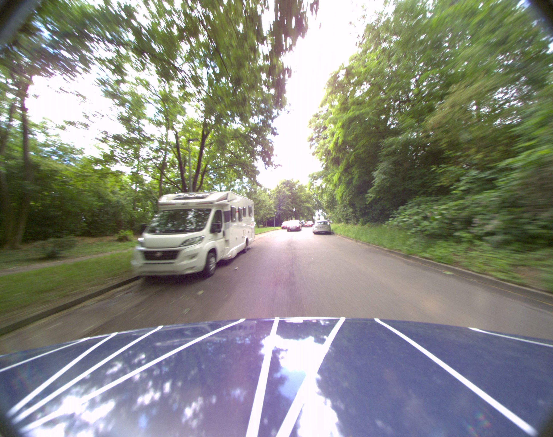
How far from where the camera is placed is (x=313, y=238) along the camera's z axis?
1627cm

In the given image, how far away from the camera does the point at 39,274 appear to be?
6.72 meters

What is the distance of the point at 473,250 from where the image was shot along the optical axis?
19.1 ft

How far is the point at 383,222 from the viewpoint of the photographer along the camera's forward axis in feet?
45.9

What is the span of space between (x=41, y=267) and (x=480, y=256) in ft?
54.1

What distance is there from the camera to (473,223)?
610 cm

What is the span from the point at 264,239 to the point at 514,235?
14.4 m

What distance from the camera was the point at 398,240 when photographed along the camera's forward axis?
8.66 m

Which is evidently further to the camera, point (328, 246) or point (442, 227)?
point (328, 246)

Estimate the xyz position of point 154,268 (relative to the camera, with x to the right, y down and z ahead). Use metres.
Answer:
(-3.02, 1.18, 4.77)

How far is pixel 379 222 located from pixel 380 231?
372 cm

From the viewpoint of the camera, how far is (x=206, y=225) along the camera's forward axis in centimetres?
641

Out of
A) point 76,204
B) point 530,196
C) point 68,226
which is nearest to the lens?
point 530,196

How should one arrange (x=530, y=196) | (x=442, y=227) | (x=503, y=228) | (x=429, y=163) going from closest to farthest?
1. (x=530, y=196)
2. (x=503, y=228)
3. (x=442, y=227)
4. (x=429, y=163)

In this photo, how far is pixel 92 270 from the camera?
6763 mm

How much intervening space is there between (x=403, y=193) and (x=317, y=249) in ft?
20.2

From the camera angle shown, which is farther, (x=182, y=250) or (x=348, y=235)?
(x=348, y=235)

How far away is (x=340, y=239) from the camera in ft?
48.9

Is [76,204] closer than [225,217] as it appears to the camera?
No

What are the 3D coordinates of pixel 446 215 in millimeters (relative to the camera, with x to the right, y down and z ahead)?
(5654, -167, 6509)

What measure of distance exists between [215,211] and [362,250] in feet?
24.1

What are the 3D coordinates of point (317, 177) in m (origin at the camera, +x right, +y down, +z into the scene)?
(4.91, -5.32, 23.75)

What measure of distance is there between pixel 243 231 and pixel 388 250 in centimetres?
642
